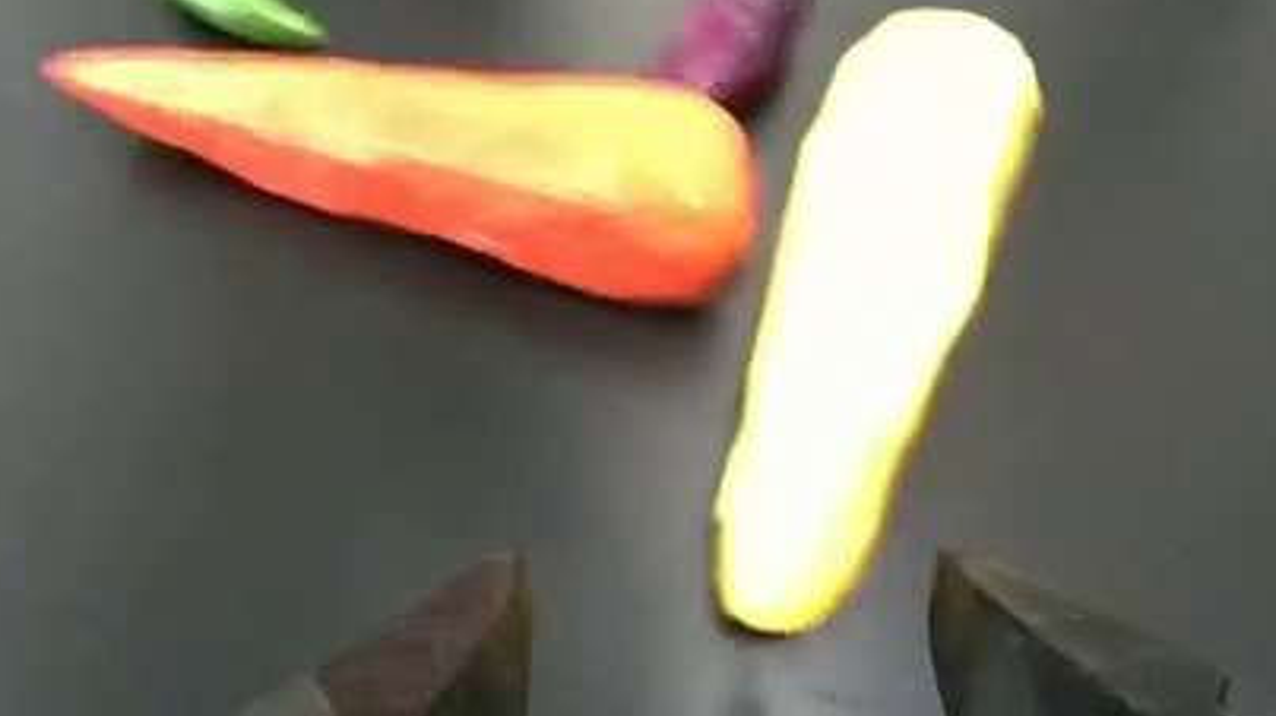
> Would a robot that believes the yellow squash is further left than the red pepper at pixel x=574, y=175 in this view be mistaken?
yes
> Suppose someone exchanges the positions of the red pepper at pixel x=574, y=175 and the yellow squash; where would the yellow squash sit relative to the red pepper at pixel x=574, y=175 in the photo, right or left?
left
